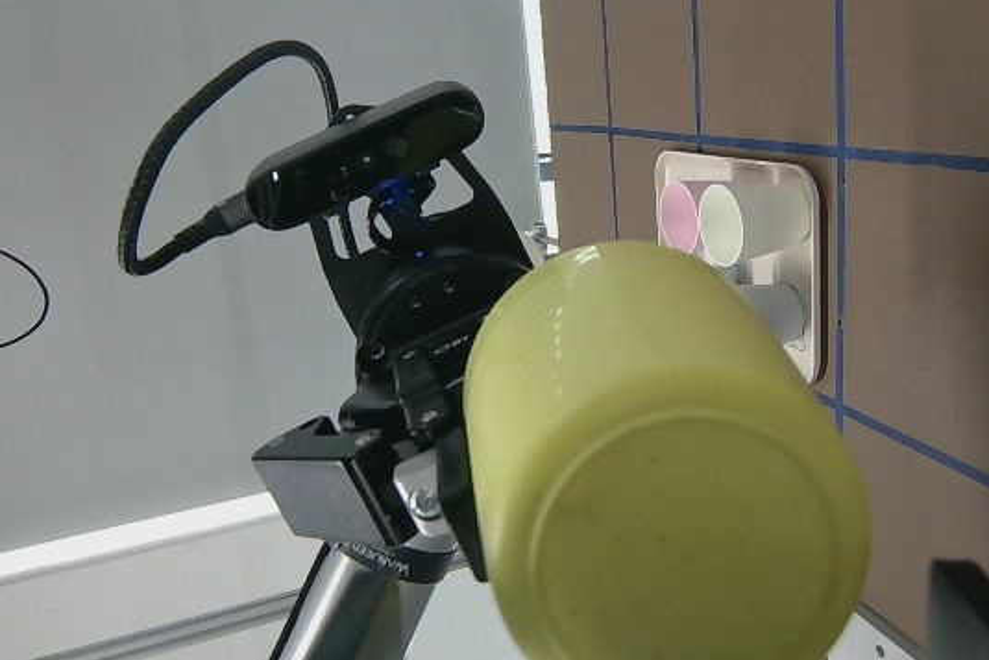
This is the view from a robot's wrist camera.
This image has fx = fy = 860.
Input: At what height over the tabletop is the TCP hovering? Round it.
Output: 44 cm
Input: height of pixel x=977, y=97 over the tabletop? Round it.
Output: 0 cm
